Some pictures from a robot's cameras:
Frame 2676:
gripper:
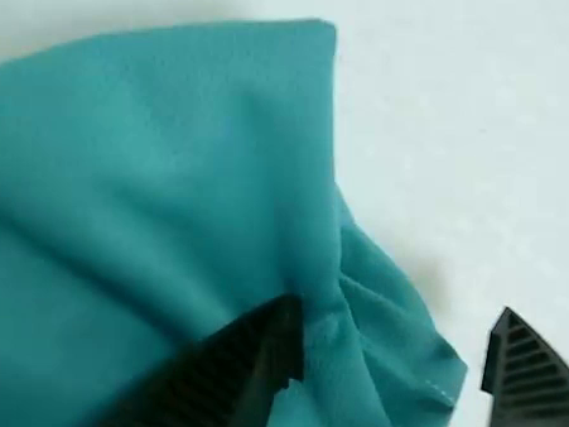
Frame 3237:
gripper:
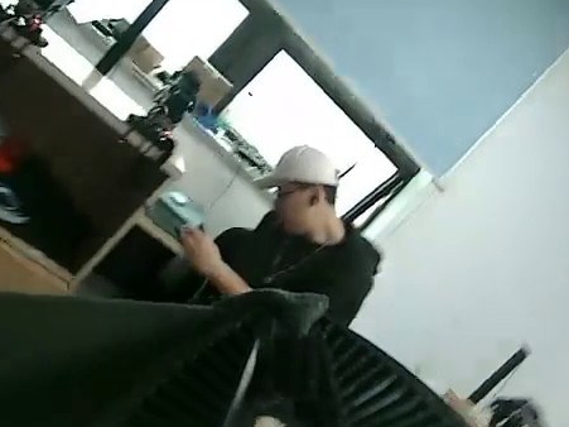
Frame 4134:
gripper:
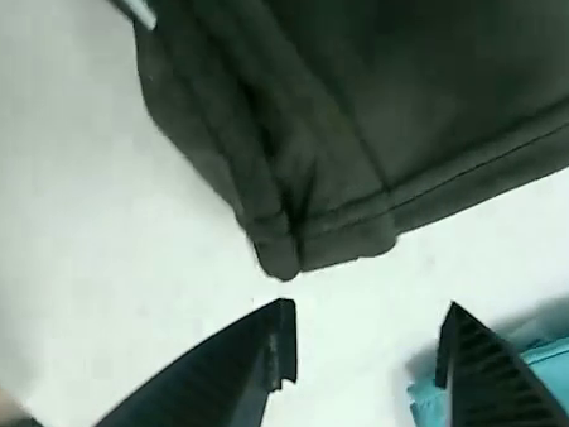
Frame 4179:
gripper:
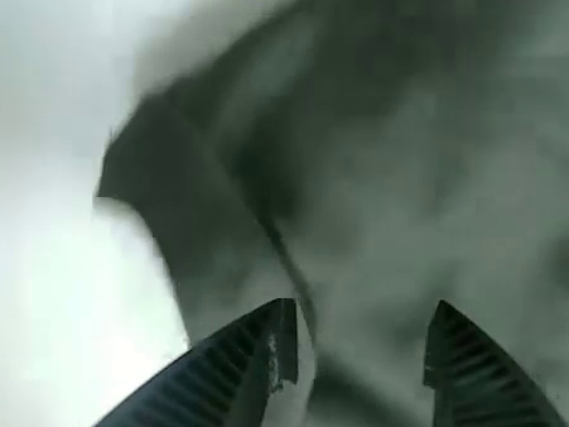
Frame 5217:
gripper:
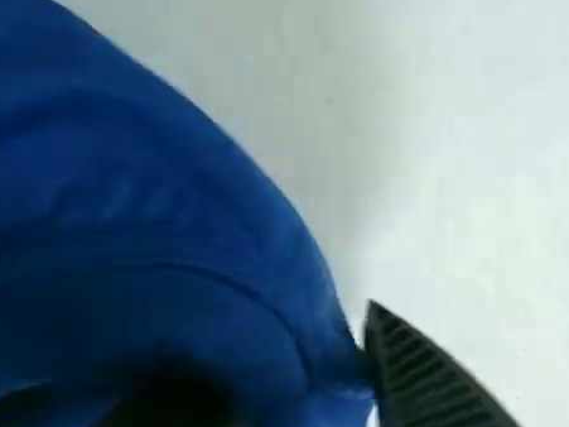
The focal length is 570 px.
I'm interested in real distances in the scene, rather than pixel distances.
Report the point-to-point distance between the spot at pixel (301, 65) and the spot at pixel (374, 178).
Measured point to point, the spot at pixel (301, 65) and the spot at pixel (374, 178) are 3.2 centimetres apart.
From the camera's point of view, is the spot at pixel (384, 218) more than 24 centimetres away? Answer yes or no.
no
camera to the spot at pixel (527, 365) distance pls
From where the picture was taken, the spot at pixel (527, 365) is about 15.5 centimetres away.
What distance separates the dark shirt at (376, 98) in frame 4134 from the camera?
The scene depth at the dark shirt at (376, 98) in frame 4134 is 18.1 centimetres.
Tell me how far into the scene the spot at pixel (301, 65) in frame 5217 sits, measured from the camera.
The distance from the camera to the spot at pixel (301, 65) in frame 5217 is 13.3 centimetres.
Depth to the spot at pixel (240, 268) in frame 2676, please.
From where the picture was taken, the spot at pixel (240, 268) in frame 2676 is about 13.2 centimetres away.
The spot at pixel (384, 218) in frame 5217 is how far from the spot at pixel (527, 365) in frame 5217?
Between the spot at pixel (527, 365) in frame 5217 and the spot at pixel (384, 218) in frame 5217, the distance is 6.1 centimetres.
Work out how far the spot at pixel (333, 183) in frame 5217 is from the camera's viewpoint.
The spot at pixel (333, 183) in frame 5217 is at a depth of 13.9 centimetres.
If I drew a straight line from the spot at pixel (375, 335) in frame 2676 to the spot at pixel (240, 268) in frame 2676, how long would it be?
The distance of the spot at pixel (375, 335) in frame 2676 from the spot at pixel (240, 268) in frame 2676 is about 3.8 centimetres.
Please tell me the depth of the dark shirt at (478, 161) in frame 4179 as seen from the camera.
The camera's distance to the dark shirt at (478, 161) in frame 4179 comes out to 15.5 centimetres.
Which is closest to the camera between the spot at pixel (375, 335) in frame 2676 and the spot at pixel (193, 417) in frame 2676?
Of the two, the spot at pixel (375, 335) in frame 2676 and the spot at pixel (193, 417) in frame 2676, the one nearest the camera is the spot at pixel (193, 417) in frame 2676.
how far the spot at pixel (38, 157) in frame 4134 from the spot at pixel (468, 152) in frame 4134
The actual distance between the spot at pixel (38, 157) in frame 4134 and the spot at pixel (468, 152) in frame 4134 is close to 14.6 centimetres.
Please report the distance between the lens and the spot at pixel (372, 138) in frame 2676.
Seen from the camera, the spot at pixel (372, 138) in frame 2676 lies at a depth of 14.6 centimetres.
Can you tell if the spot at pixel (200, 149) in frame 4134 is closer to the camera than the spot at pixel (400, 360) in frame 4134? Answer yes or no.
yes
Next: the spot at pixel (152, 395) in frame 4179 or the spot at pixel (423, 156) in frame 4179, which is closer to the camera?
Out of the spot at pixel (152, 395) in frame 4179 and the spot at pixel (423, 156) in frame 4179, closest to the camera is the spot at pixel (152, 395) in frame 4179.
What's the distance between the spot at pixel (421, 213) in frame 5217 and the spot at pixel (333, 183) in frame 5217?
Taking depth into account, the spot at pixel (421, 213) in frame 5217 and the spot at pixel (333, 183) in frame 5217 are 2.4 centimetres apart.
